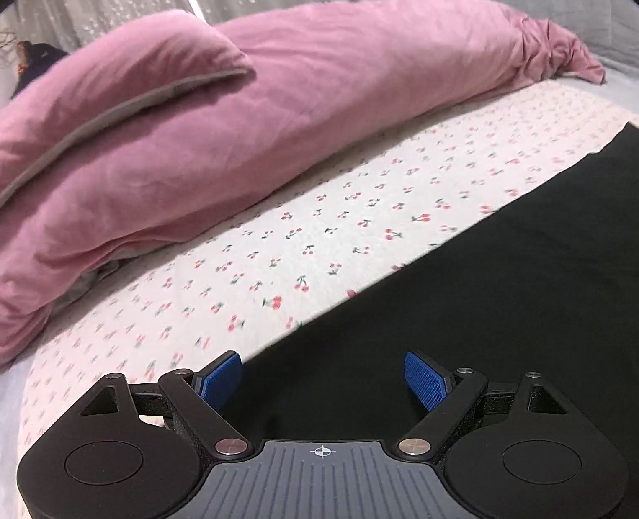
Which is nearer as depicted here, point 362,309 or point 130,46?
point 362,309

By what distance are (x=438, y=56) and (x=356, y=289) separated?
0.414m

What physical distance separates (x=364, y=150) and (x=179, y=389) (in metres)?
0.394

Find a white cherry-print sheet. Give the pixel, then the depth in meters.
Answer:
[282, 249], 0.295 meters

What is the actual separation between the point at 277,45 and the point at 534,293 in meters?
0.444

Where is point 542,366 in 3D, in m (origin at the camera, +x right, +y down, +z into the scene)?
(0.120, 0.056, 0.130)

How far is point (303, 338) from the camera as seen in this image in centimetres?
20.4

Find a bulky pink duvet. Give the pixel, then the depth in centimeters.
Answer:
(198,136), 32.0 centimeters

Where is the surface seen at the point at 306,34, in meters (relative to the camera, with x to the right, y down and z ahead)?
(-0.021, -0.346, 0.386)

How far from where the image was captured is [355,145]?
0.434 m

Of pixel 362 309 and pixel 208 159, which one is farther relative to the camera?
pixel 208 159

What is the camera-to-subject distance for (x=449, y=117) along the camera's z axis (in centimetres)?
44.1

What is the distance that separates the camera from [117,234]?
1.054ft

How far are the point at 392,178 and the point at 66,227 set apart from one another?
1.293 ft

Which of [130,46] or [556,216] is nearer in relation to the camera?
[556,216]

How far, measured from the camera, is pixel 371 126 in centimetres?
39.6

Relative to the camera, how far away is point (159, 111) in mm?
318

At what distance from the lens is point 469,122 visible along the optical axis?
415 millimetres

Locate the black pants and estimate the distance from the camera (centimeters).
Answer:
(512, 283), 17.8 centimeters

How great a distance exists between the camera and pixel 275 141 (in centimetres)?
34.1
